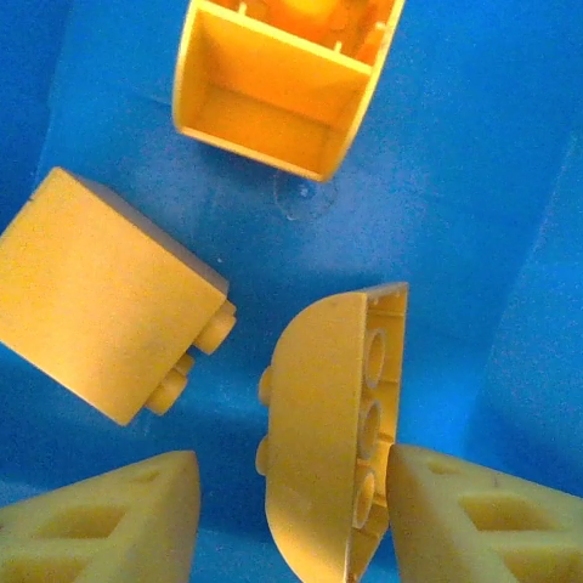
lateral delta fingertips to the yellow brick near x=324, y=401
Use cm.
0.5 centimetres right
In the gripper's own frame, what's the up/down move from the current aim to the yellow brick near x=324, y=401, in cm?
1.8 centimetres up
